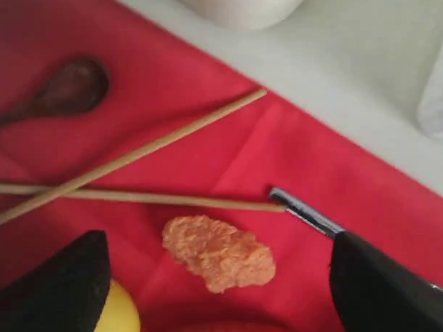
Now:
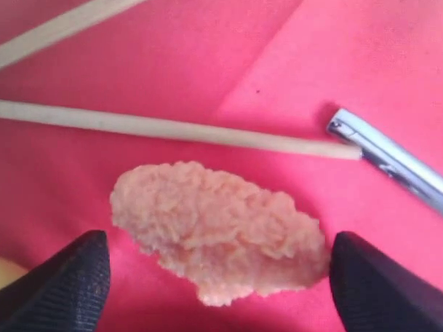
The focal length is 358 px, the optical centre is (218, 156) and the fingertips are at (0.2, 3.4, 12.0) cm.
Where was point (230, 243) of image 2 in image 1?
[222, 255]
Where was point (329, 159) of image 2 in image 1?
[271, 213]
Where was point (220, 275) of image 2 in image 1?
[217, 272]
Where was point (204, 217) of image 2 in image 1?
[209, 243]
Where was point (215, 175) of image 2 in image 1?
[215, 222]
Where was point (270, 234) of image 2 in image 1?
[242, 252]
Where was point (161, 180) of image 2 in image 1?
[188, 224]
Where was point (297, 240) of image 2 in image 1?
[256, 256]
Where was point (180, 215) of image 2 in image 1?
[197, 242]
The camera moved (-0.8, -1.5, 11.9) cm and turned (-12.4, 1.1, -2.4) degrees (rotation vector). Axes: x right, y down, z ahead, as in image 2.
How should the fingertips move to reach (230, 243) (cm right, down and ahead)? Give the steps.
Match in image 1: (222, 255)
Lens distortion: small
With the camera's turn undone = (222, 255) rotated by (12.4, -1.1, 2.4) degrees = (213, 175)
Disparity in y = 175 − 243 = -68 px
Pixels from centre = 175 − 156 = 19 px
Depth = (focal length × move down − pixels from centre × move ahead) / disparity = (358 × (-1.5) − 19 × 11.9) / (-68) = (-537 − 226.1) / (-68) = -763.1 / (-68) = 11.2 cm
Right of the camera = (x − centre x) × depth / focal length = (230 − 218) × 11.2 / 358 = 0.4 cm
Down from the camera = (y − centre y) × depth / focal length = (243 − 156) × 11.2 / 358 = 2.7 cm
From the fingertips = (right, down, depth) − fingertips = (0.4, 2.7, 11.2) − (0.2, 3.4, 12.0) = (0.2, -0.7, -0.8) cm
Between the fingers? yes
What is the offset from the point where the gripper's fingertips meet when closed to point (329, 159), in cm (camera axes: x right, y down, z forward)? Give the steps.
Match in image 1: (271, 213)
Lens distortion: small
With the camera's turn undone = (271, 213) rotated by (12.4, -1.1, 2.4) degrees = (263, 137)
Disparity in x = 263 − 329 = -66 px
Pixels from centre = 263 − 218 = 45 px
Depth = (focal length × move right − pixels from centre × move ahead) / disparity = (358 × (-0.8) − 45 × 11.9) / (-66) = (-286.4 − 535.5) / (-66) = -821.9 / (-66) = 12.5 cm
Right of the camera = (x − centre x) × depth / focal length = (329 − 218) × 12.5 / 358 = 3.9 cm
Down from the camera = (y − centre y) × depth / focal length = (159 − 156) × 12.5 / 358 = 0.1 cm
From the fingertips = (right, down, depth) − fingertips = (3.9, 0.1, 12.5) − (0.2, 3.4, 12.0) = (3.7, -3.3, 0.5) cm
Between the fingers? no
